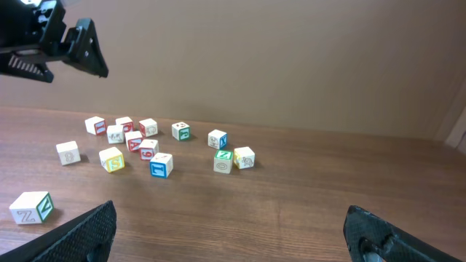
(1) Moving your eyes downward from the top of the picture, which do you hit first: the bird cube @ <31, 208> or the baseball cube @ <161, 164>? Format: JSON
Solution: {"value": "the baseball cube"}
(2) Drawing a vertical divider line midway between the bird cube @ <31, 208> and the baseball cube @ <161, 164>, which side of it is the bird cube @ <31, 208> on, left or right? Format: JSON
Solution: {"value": "left"}
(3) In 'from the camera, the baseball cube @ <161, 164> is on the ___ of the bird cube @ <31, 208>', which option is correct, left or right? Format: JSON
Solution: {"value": "right"}
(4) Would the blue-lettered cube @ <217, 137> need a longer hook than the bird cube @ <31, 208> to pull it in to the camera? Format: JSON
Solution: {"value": "yes"}
